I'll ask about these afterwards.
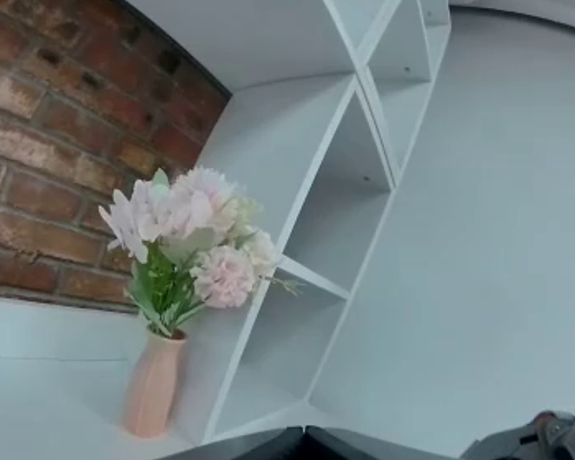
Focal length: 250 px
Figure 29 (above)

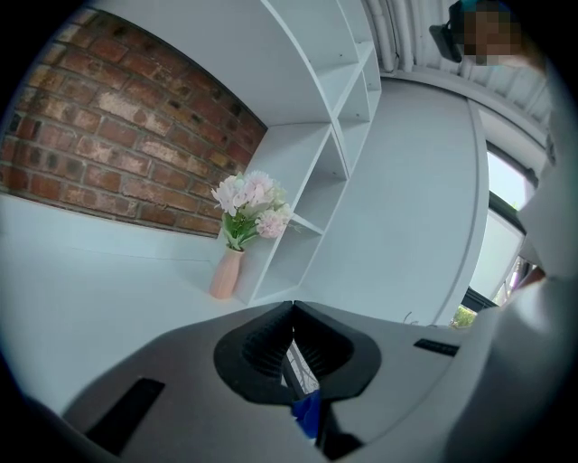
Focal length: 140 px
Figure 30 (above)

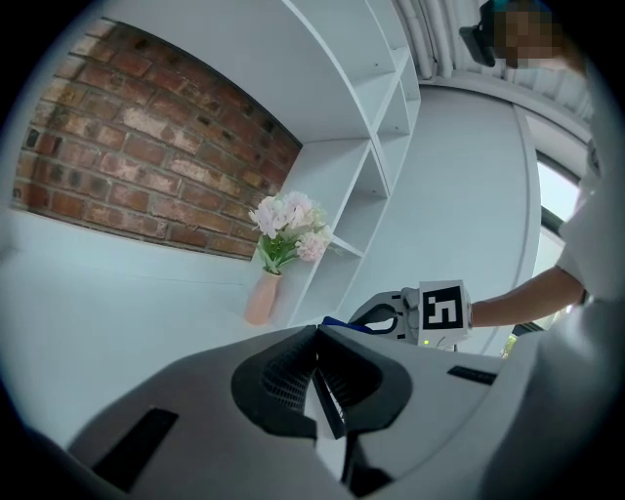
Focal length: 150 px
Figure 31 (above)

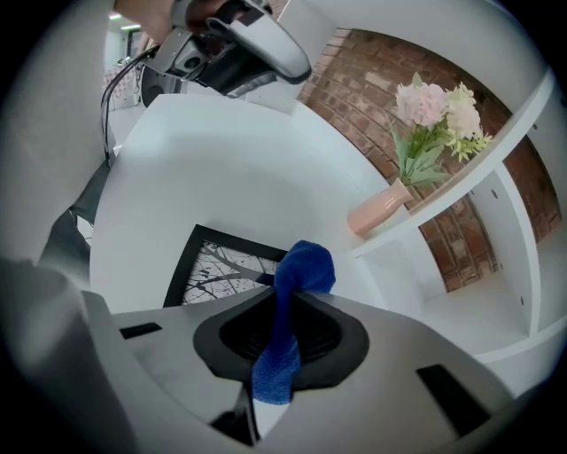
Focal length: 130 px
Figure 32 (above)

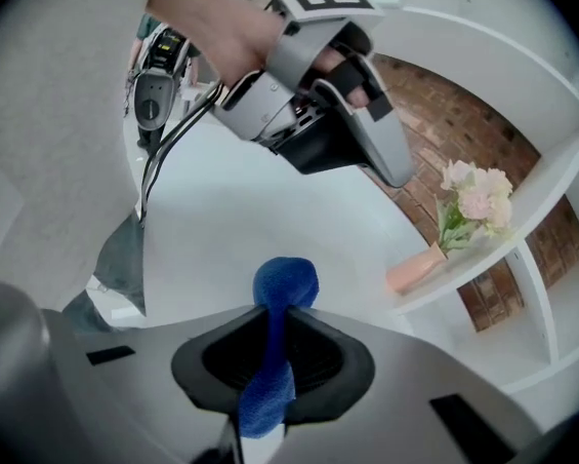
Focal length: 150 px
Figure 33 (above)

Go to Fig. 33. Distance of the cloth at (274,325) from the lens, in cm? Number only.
10.1
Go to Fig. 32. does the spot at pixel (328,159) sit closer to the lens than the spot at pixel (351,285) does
No.
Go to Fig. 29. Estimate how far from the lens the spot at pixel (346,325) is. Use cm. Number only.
49.5
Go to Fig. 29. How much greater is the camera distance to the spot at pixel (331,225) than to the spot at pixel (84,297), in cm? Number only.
18.4
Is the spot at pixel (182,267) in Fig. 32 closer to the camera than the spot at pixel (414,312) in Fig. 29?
Yes.
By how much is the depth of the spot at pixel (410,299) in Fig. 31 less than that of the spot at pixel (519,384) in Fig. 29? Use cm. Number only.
17.9
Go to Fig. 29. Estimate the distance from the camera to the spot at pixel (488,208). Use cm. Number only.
55.7
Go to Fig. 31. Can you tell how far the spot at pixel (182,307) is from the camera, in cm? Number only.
23.0
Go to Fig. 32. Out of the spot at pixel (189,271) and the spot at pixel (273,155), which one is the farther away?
spot at pixel (273,155)
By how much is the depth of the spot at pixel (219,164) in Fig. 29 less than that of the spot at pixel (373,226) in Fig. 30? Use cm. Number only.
17.2
